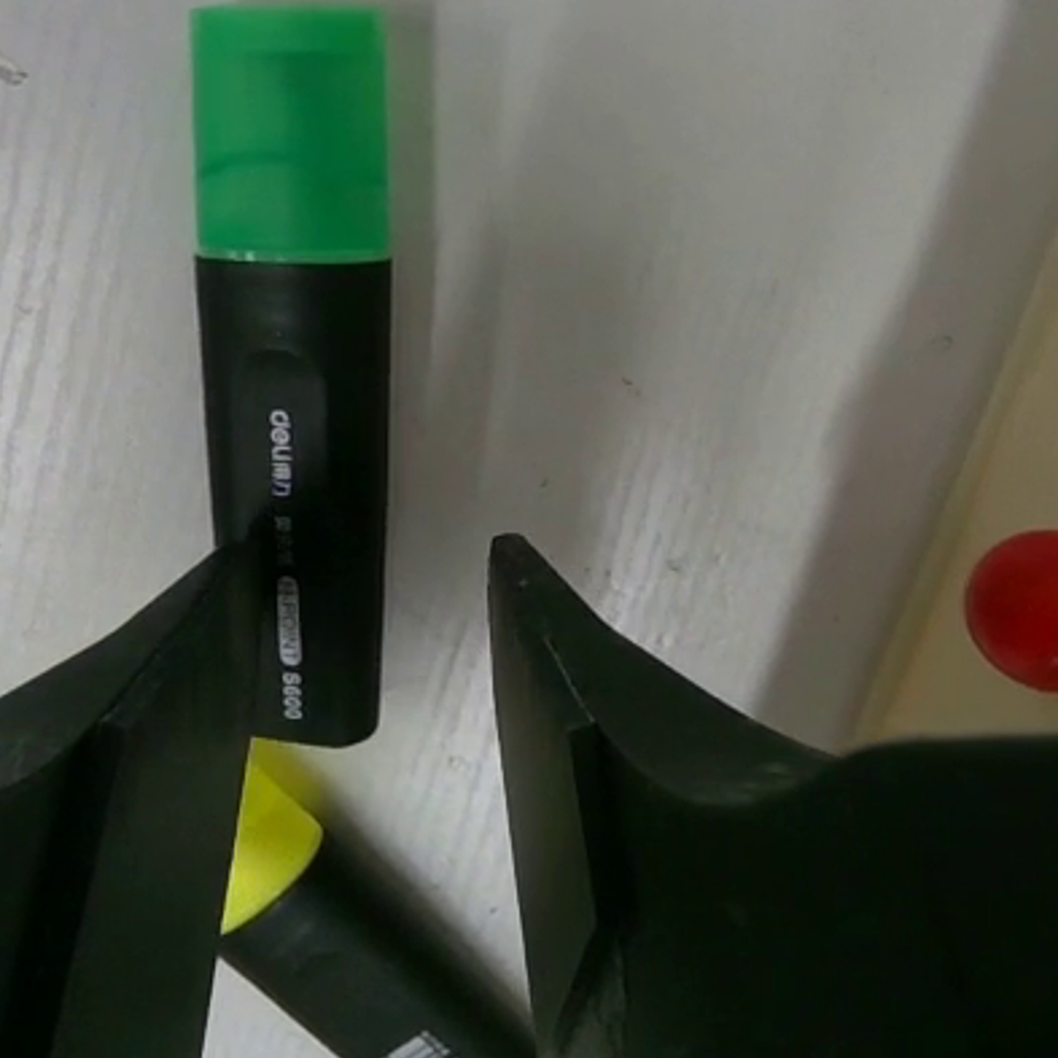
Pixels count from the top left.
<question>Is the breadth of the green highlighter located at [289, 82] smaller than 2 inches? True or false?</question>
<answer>true</answer>
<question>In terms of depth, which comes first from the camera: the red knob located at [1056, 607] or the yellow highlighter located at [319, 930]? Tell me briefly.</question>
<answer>The red knob sits closer.</answer>
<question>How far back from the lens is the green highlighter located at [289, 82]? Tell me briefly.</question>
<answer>Approximately 5.1 inches.</answer>
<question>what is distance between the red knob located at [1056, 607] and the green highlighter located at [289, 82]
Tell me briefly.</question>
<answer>They're about 4.3 inches apart.</answer>
